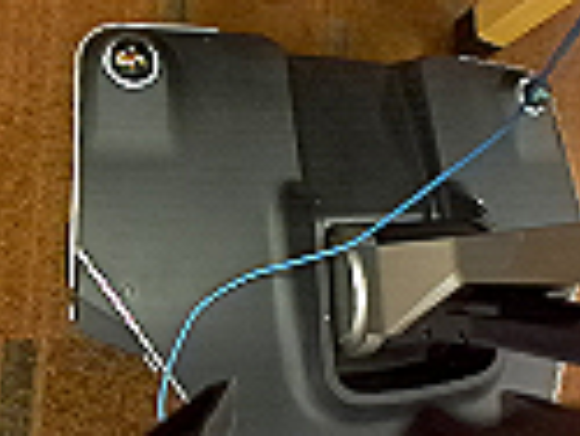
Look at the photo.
> What's the length of the vector from the point at (141, 187) to the point at (6, 173) in mm?
~371 mm
> Determine whether the point at (141, 187) is located at a distance greater than 800 mm from the camera. Return a boolean.
false
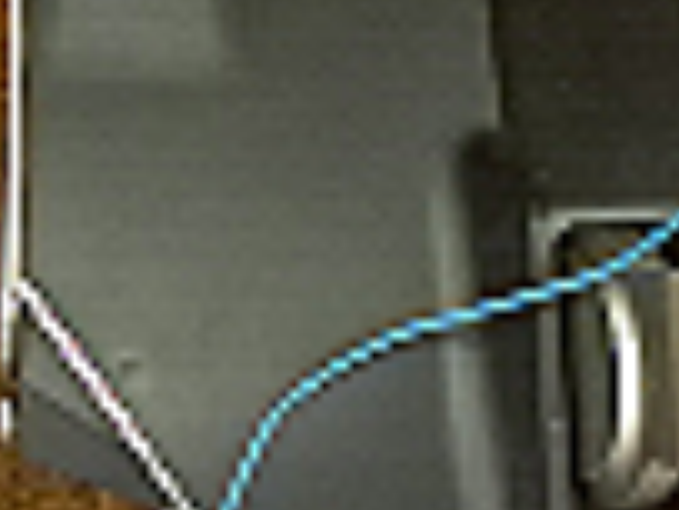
> What's the length of the vector from the point at (404, 265) to the point at (184, 145) in mm?
~113 mm
> Determine whether the point at (184, 145) is located at a distance greater than 900 mm from the camera. Return a boolean.
false
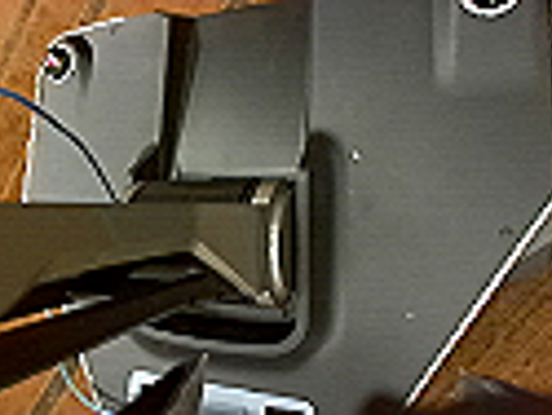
> What's the length of the vector from the point at (333, 275) to the point at (532, 90) in mm?
~250 mm
> Determine whether the point at (223, 86) is located at a distance greater than 300 mm from the camera. Return a boolean.
true
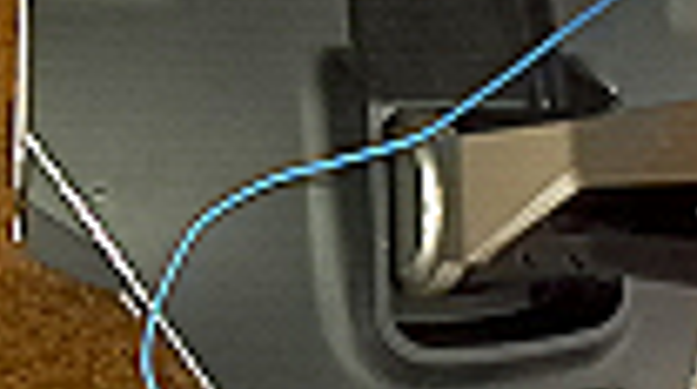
> What's the length of the vector from the point at (264, 43) to the point at (693, 338) in mm?
~423 mm
> Determine whether the point at (264, 43) is located at a distance greater than 1000 mm from the camera. Return a boolean.
false
